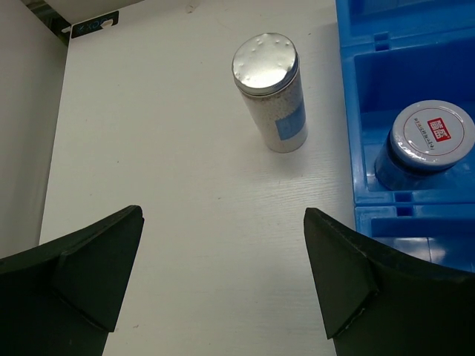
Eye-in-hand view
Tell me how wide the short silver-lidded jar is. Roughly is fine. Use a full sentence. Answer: A grasp on the short silver-lidded jar requires a jaw opening of about 6 centimeters.
